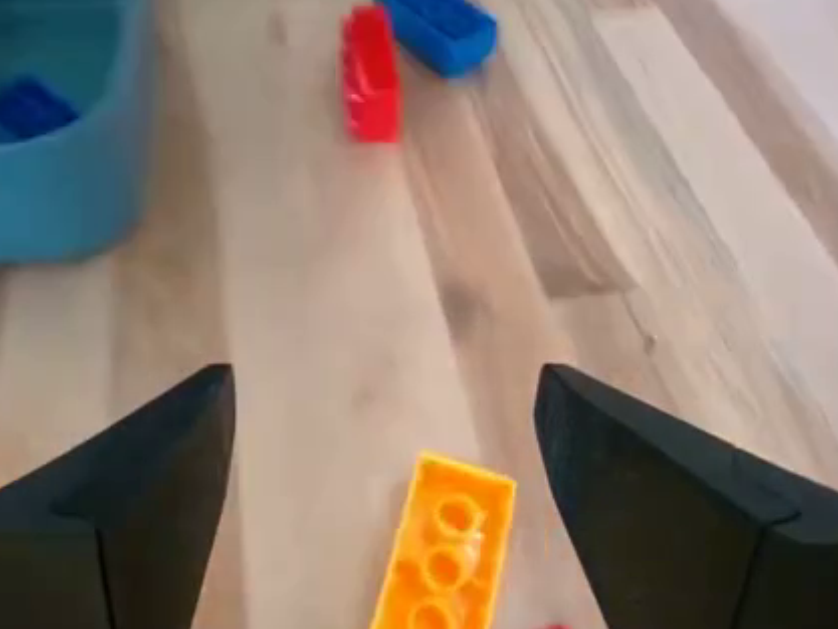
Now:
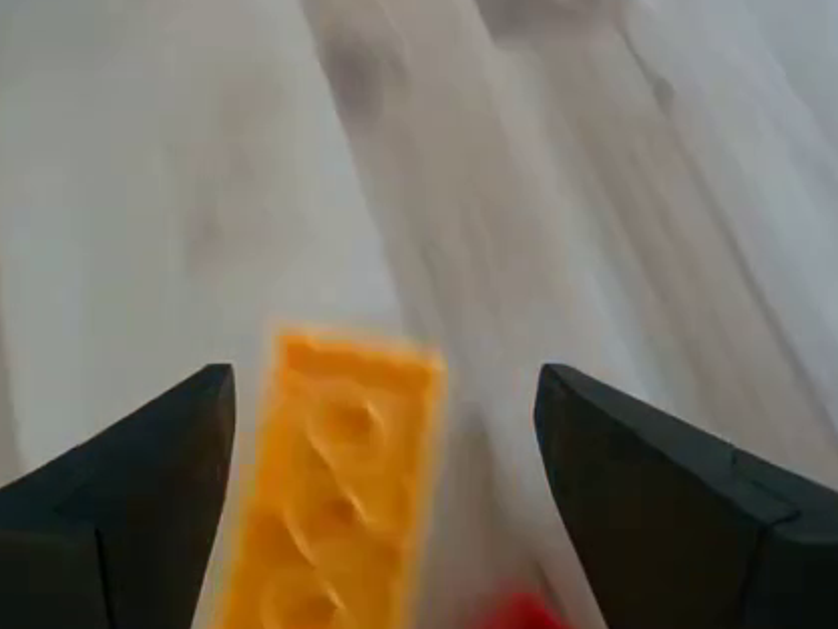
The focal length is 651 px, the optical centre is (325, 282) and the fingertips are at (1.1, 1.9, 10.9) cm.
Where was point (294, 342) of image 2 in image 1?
[427, 463]
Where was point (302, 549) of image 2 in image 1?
[430, 585]
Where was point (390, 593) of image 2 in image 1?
[479, 614]
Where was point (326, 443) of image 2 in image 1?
[445, 525]
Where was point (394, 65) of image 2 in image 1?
[485, 308]
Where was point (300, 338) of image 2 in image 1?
[431, 461]
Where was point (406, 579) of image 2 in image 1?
[489, 608]
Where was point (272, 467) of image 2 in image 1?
[414, 536]
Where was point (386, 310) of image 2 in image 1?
[472, 454]
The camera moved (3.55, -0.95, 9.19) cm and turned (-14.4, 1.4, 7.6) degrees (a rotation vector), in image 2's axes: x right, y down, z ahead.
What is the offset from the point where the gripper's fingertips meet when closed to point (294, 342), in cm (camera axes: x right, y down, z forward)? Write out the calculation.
Match in image 1: (427, 463)
Lens distortion: small
Corrected for the turn = (427, 463) rotated by (14.4, -1.4, -7.6) degrees = (419, 282)
Disparity in x = 419 - 294 = 125 px
Pixels from centre = 419 - 325 = 94 px
Depth = (focal length × move right - pixels from centre × move ahead) / disparity = (651 × 3.55 - 94 × 9.19) / 125 = (2311.05 - 863.86) / 125 = 1447.19 / 125 = 11.6 cm
Right of the camera = (x - centre x) × depth / focal length = (294 - 325) × 11.6 / 651 = -0.6 cm
Down from the camera = (y - centre y) × depth / focal length = (342 - 282) × 11.6 / 651 = 1.1 cm
Offset = (right, down, depth) - fingertips = (-0.6, 1.1, 11.6) - (1.1, 1.9, 10.9) = (-1.7, -0.8, 0.7) cm
Between the fingers? maybe
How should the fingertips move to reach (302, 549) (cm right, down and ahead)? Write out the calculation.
Match in image 1: (430, 585)
Lens distortion: small
Corrected for the turn = (430, 585) rotated by (14.4, -1.4, -7.6) degrees = (432, 389)
Disparity in y = 389 - 549 = -160 px
Pixels from centre = 389 - 282 = 107 px
Depth = (focal length × move down - pixels from centre × move ahead) / disparity = (651 × (-0.95) - 107 × 9.19) / (-160) = (-618.45 - 983.33) / (-160) = -1601.78 / (-160) = 10.0 cm
Right of the camera = (x - centre x) × depth / focal length = (302 - 325) × 10.0 / 651 = -0.4 cm
Down from the camera = (y - centre y) × depth / focal length = (549 - 282) × 10.0 / 651 = 4.1 cm
Offset = (right, down, depth) - fingertips = (-0.4, 4.1, 10.0) - (1.1, 1.9, 10.9) = (-1.5, 2.2, -0.9) cm
Between the fingers? no
